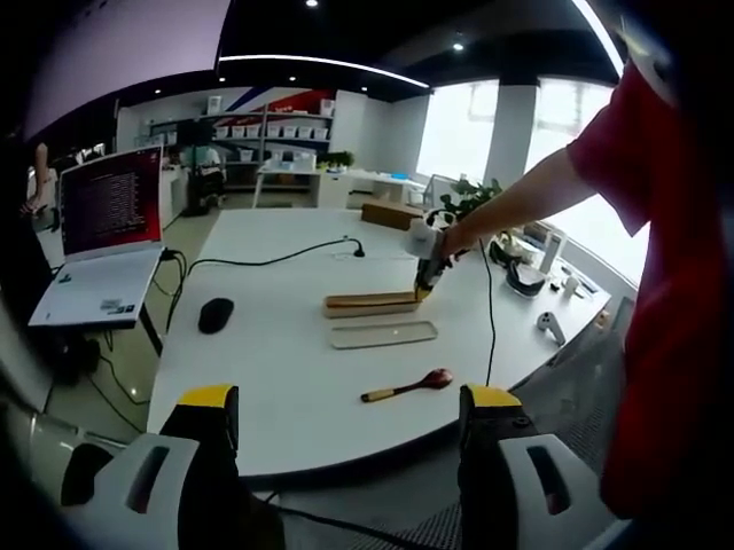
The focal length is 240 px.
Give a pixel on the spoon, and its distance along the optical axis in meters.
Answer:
[407,385], 0.388 meters

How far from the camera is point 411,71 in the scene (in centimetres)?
330.8

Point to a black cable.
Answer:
[275,258]

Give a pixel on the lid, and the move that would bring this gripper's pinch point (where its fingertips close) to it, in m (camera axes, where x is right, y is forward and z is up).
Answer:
(384, 334), offset (0.059, 0.374, -0.069)

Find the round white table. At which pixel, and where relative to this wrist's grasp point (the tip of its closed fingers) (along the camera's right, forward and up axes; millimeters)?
(287, 367), offset (-119, 263, -105)

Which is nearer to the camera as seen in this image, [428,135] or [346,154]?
[346,154]

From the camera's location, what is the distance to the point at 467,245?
0.456 metres

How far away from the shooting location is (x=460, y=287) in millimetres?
734

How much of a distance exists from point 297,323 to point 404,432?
30.0 centimetres

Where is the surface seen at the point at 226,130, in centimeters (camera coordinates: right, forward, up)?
(-313.2, 437.9, 351.7)

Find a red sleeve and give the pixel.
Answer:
[622,155]

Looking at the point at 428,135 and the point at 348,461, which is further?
the point at 428,135

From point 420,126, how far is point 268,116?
137.24 inches

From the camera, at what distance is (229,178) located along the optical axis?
191.63 inches

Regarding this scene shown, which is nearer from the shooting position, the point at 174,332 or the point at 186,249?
the point at 174,332

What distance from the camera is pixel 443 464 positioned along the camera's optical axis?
0.278 m

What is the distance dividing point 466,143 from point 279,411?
409.8cm

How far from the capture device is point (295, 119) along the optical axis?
15.641ft

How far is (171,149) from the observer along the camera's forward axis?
9.425 feet

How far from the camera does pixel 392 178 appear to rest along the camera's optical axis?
11.448 ft

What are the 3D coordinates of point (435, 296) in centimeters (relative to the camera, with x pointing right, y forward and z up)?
(21.9, 66.1, -5.4)

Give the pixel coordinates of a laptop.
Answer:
(109, 235)

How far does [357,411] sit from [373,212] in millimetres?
994
